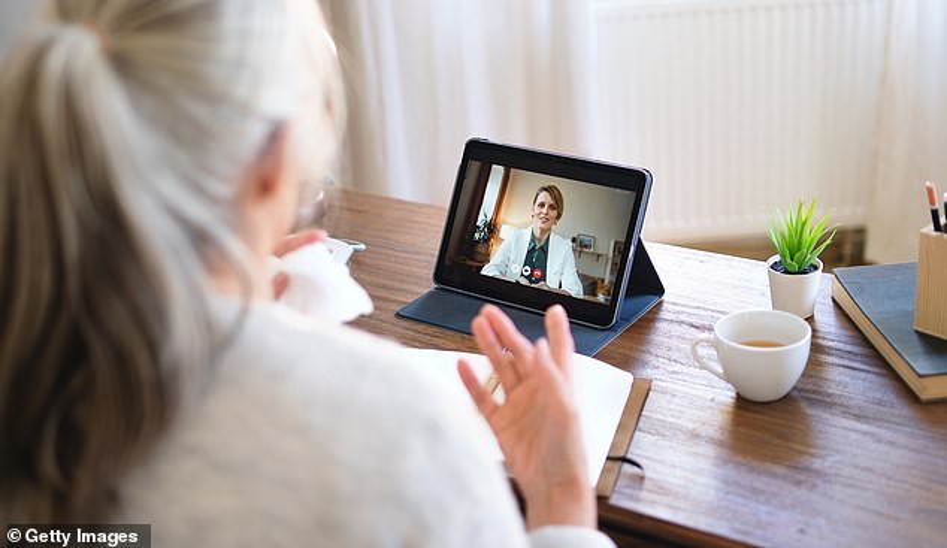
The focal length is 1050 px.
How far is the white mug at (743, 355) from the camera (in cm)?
115.7
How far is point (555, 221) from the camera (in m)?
1.38
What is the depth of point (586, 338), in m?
1.39
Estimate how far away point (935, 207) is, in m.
1.20
